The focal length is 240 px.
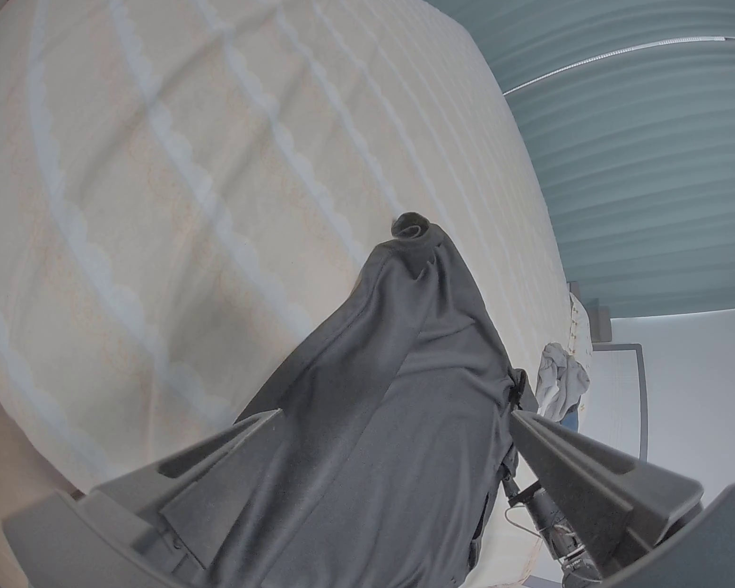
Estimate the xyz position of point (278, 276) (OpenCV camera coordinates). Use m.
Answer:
(-0.059, -0.011, 0.159)

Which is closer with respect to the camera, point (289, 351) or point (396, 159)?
point (289, 351)

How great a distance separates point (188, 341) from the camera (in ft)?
0.395

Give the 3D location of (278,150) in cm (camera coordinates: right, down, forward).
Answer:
(-6.8, -10.6, 16.3)

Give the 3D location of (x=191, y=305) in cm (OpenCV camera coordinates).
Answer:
(-10.0, 0.6, 12.4)

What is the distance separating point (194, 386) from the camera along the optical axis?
0.119 metres

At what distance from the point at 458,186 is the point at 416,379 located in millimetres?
280

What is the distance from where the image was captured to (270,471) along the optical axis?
13.0cm

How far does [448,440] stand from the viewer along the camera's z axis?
257 millimetres

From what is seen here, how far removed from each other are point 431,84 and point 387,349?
1.444 feet

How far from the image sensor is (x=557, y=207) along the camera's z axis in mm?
1183

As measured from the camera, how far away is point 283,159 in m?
0.165

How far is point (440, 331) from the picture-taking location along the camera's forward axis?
255mm

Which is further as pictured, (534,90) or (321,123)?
(534,90)

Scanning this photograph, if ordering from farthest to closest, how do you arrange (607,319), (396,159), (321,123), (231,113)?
(607,319) → (396,159) → (321,123) → (231,113)

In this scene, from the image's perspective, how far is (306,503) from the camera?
0.120 meters

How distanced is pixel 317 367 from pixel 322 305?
0.146 feet

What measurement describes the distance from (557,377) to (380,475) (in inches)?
25.67

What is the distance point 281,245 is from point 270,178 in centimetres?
4.9

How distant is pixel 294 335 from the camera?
0.162 m

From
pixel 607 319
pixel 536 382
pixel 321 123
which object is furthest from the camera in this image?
pixel 607 319

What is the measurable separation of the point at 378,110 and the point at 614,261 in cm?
180.5

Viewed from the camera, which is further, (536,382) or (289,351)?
(536,382)
